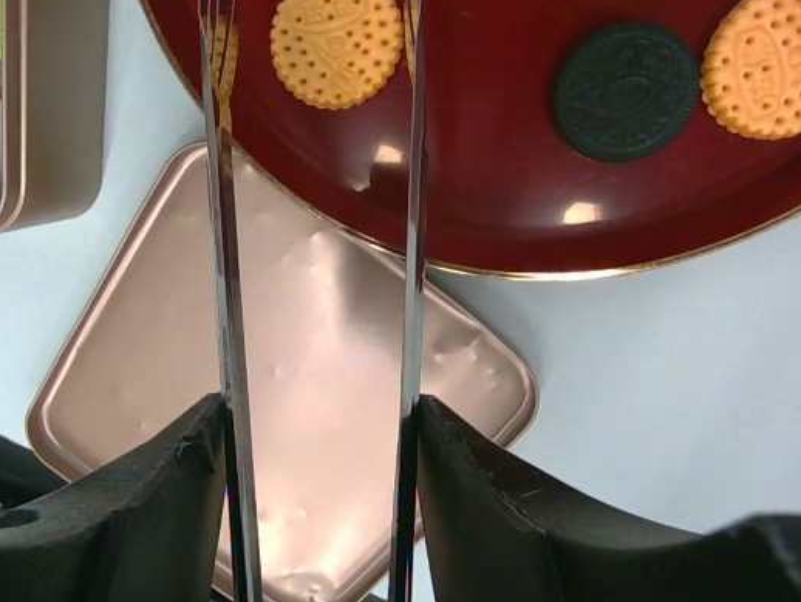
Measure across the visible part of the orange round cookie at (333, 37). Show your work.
Physical size ≈ 4.8 cm
Endpoints: (271, 37), (402, 37)
Apparent size = 402 - 271 = 131 px
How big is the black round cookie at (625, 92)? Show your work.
Physical size ≈ 4.4 cm
Endpoints: (579, 46), (671, 138)
Apparent size = √((671 - 579)² + (138 - 46)²) = 130 px
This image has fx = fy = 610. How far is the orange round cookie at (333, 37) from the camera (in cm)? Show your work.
Depth = focal length × physical size / apparent size = 610 × 4.8 / 131 = 22.4 cm
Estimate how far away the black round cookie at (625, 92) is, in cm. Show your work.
Depth = focal length × physical size / apparent size = 610 × 4.4 / 130 = 20.6 cm
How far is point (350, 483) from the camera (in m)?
0.283
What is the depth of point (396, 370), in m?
0.263
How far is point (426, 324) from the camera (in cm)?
25.4
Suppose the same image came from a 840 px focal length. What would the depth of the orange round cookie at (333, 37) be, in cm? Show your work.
Depth = focal length × physical size / apparent size = 840 × 4.8 / 131 = 30.8 cm
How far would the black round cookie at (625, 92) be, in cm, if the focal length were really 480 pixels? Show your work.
Depth = focal length × physical size / apparent size = 480 × 4.4 / 130 = 16.2 cm
